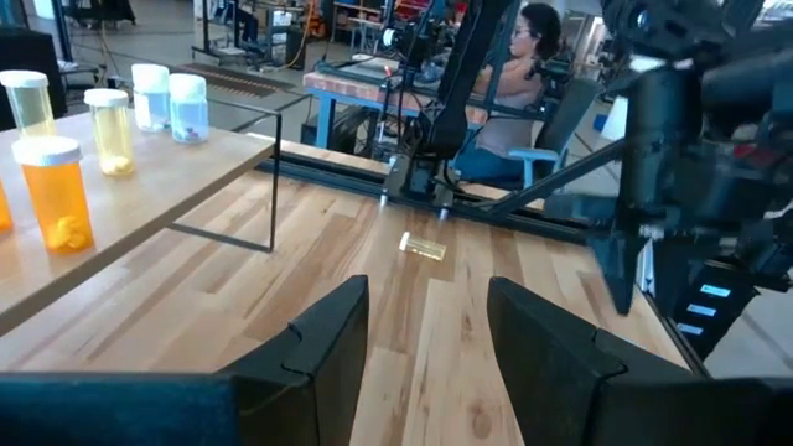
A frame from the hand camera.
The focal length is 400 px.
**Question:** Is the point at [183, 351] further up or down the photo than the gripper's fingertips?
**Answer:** In the photo, the point at [183, 351] appears further down.

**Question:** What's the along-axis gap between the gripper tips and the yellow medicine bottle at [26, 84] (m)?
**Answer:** Looking down the gripper's axis, the fingertips are behind the yellow medicine bottle at [26, 84] by 0.225 metres.

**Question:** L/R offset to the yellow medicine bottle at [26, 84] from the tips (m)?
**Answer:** The left/right gap between the gripper fingers and the yellow medicine bottle at [26, 84] measures 0.296 metres left.

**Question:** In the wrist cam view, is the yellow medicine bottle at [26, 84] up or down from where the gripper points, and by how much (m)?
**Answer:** In the eye-in-hand camera, the up/down gap between the gripper's aim and the yellow medicine bottle at [26, 84] is 0.053 metres up.

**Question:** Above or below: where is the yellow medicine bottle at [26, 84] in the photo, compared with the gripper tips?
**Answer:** The yellow medicine bottle at [26, 84] appears above the gripper tips in the photo.

